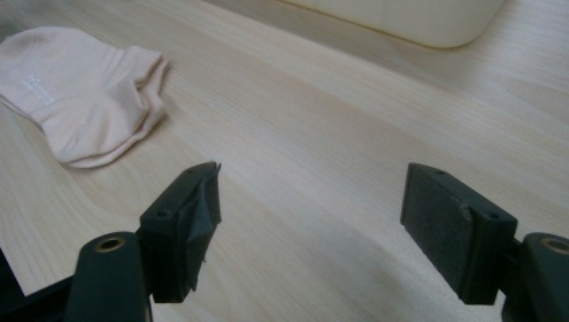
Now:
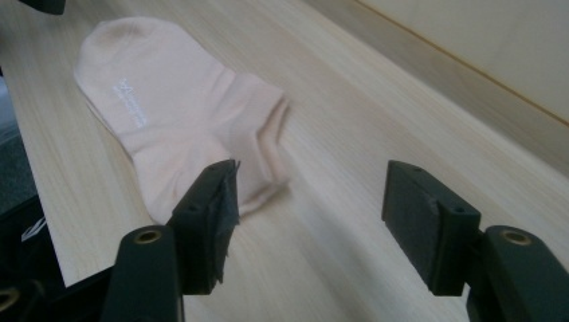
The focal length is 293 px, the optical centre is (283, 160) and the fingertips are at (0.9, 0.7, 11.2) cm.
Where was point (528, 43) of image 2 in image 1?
out of view
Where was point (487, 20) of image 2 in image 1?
out of view
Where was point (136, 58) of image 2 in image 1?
[41, 58]
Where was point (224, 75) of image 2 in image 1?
[116, 54]
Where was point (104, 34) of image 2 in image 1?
[10, 45]
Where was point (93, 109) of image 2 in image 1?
[6, 103]
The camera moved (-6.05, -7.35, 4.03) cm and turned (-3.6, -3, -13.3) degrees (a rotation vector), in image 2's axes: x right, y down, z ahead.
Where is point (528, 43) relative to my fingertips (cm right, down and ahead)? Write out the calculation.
In image 1: out of view, so can't triangulate
Depth by eye ≈ 14.5 cm
Right of the camera = (x - centre x) * depth / focal length = (528 - 283) * 14.5 / 293 = 12.1 cm
Down from the camera = (y - centre y) * depth / focal length = (43 - 160) * 14.5 / 293 = -5.8 cm
From the fingertips = (right, down, depth) - fingertips = (12.1, -5.8, 14.5) - (0.9, 0.7, 11.2) = (11.2, -6.5, 3.3) cm
Between the fingers? no
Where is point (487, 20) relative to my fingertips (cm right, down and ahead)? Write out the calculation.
In image 1: out of view, so can't triangulate
Depth by eye ≈ 15.3 cm
Right of the camera ≈ 10.8 cm
Down from the camera ≈ -7.4 cm
From the fingertips = (right, down, depth) - fingertips = (10.8, -7.4, 15.3) - (0.9, 0.7, 11.2) = (9.9, -8.1, 4.1) cm
Between the fingers? no
